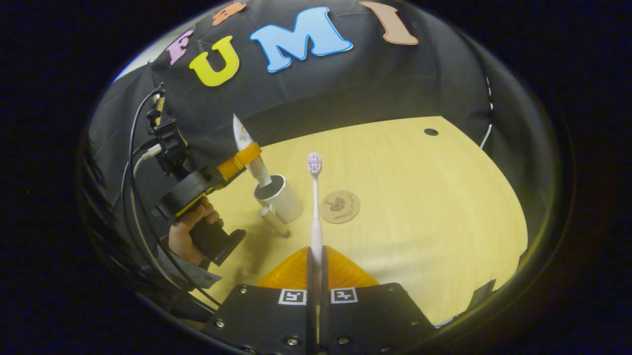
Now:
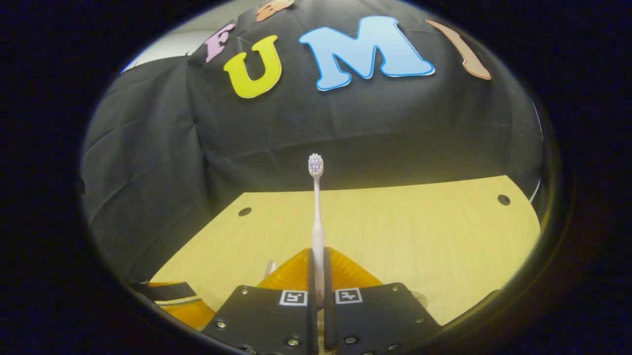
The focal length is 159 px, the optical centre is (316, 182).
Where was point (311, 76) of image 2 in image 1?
[262, 63]
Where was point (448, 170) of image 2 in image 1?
[376, 114]
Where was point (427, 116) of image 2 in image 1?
[350, 78]
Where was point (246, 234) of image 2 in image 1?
[235, 182]
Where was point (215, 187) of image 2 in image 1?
[199, 164]
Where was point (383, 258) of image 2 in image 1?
[324, 171]
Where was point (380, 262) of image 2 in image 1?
[322, 173]
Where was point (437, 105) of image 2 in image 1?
[357, 69]
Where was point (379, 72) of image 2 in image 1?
[310, 54]
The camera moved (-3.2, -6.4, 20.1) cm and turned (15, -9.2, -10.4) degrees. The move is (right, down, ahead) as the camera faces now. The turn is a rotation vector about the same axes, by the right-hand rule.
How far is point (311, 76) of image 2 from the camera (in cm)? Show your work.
Match in image 1: (262, 63)
Lens distortion: too large to triangulate
Estimated depth ≈ 40.4 cm
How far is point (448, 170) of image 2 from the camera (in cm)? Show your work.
Match in image 1: (376, 114)
Lens distortion: too large to triangulate
Estimated depth ≈ 36.0 cm
